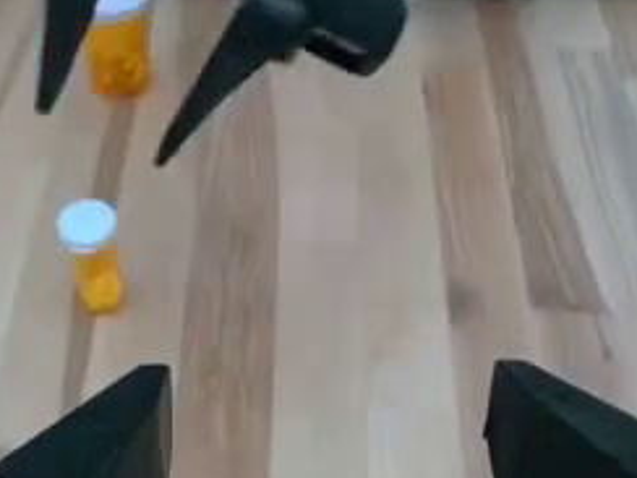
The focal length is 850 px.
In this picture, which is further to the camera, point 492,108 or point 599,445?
point 492,108

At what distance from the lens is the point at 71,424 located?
3.25 inches

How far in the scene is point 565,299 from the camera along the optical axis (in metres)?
0.450

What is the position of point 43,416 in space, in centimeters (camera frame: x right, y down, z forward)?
(-12.8, 8.3, 38.2)

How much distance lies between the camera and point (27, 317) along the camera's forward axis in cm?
41.5

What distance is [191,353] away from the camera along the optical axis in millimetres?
410

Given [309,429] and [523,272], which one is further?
[523,272]

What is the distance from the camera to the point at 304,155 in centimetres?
49.9

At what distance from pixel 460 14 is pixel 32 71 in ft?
0.959

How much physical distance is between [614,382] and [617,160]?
0.506ft

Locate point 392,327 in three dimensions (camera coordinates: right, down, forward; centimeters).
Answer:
(3.6, 4.5, 42.9)

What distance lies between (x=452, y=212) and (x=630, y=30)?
0.729 ft

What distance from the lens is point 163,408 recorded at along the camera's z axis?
0.094 m

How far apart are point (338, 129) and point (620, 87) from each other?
7.41 inches

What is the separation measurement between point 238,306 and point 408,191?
0.409ft

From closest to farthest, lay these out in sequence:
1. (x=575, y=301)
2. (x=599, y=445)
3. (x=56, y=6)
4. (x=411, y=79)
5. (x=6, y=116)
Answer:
1. (x=599, y=445)
2. (x=56, y=6)
3. (x=575, y=301)
4. (x=6, y=116)
5. (x=411, y=79)

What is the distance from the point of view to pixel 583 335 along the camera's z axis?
0.435 meters

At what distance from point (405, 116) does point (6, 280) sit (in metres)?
0.257

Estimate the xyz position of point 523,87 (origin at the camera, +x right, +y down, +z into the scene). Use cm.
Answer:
(12.9, -9.6, 55.1)

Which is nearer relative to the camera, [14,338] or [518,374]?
[518,374]

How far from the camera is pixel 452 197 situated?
19.23 inches

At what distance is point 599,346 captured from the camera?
1.420ft

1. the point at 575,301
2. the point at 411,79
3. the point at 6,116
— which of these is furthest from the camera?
the point at 411,79
